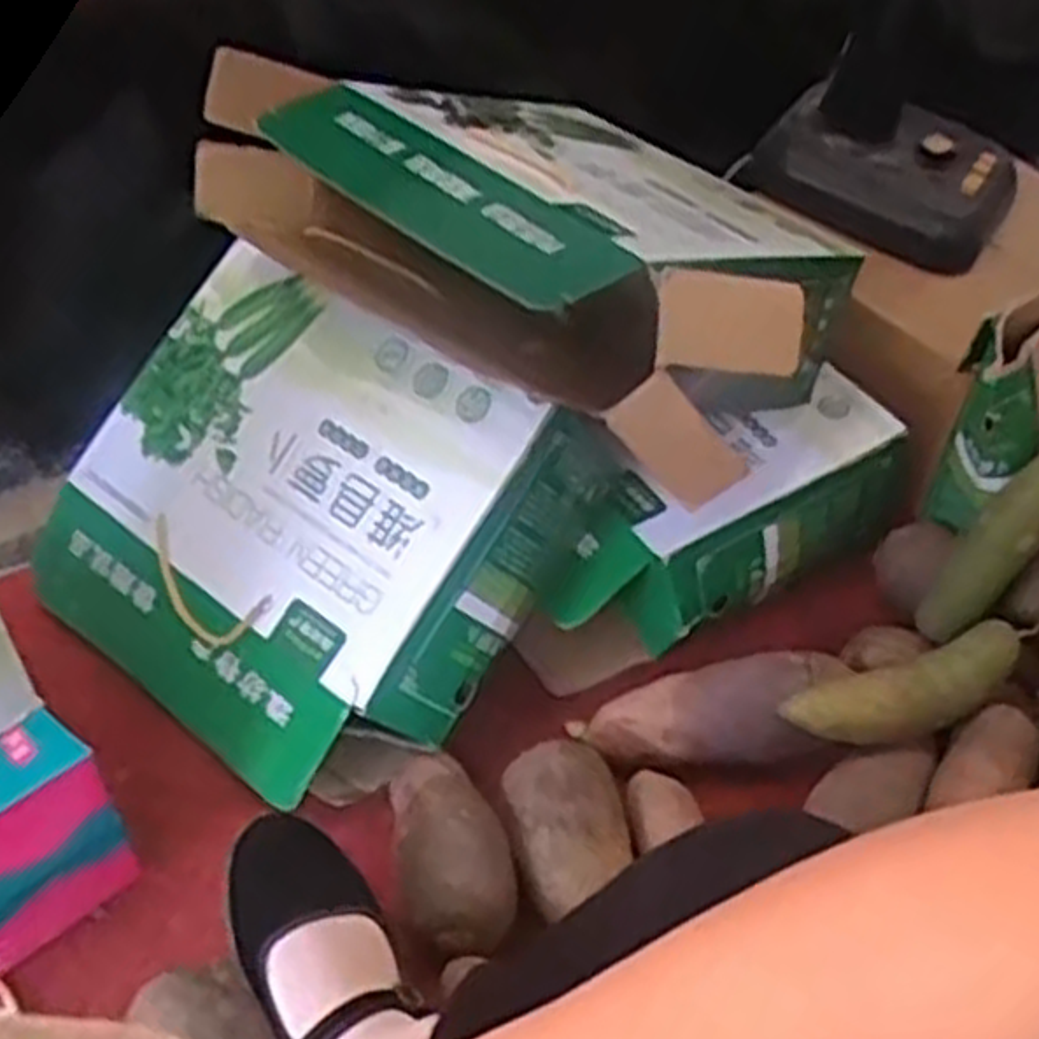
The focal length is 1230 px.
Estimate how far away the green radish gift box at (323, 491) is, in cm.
94.4
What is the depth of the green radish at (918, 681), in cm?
90.1
